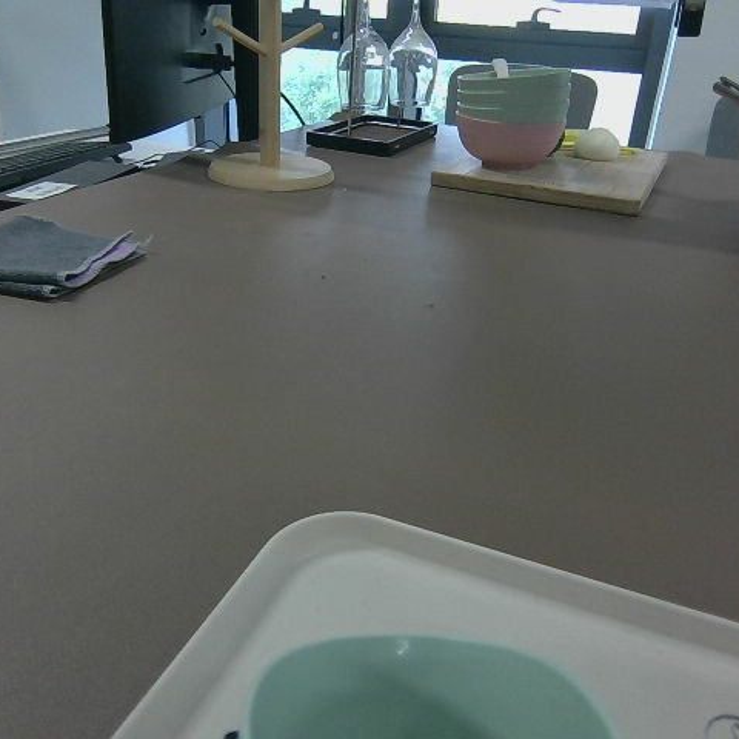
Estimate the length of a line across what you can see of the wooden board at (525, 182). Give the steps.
True size ~ 26.2 cm
Opposite edges: (431, 182), (655, 182)
Apparent size = 655 - 431 = 224 px
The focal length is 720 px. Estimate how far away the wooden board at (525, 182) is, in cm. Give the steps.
Distance = focal length * true size / apparent size = 720 * 26.2 / 224 = 84.2 cm
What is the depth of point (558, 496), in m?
0.325
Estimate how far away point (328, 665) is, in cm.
23.4
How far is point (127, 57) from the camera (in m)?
0.813
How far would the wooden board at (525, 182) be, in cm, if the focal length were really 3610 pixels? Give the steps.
Distance = focal length * true size / apparent size = 3610 * 26.2 / 224 = 422.2 cm
